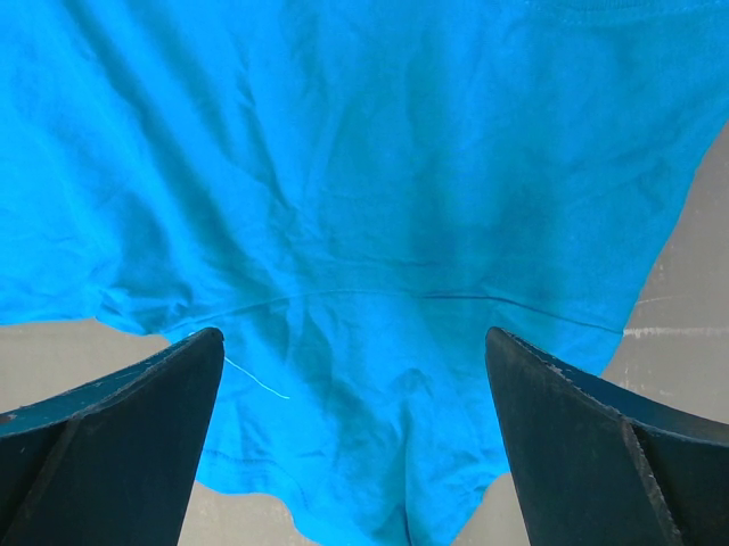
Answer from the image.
So how far away from us is the point at <273, 158> in this picture? Give it in centimetres. Round it.
Answer:
19
Tell me which of the point at <486, 193> and the point at <240, 419> sits nearer to the lens.
Answer:
point at <486, 193>
Depth estimate for the point at <586, 65>, please. Give it in centimetres. Round it.
Answer:
15
Work out how far the point at <558, 91> is from the camera's viewpoint. Give it in centimetres. Round it.
Answer:
16
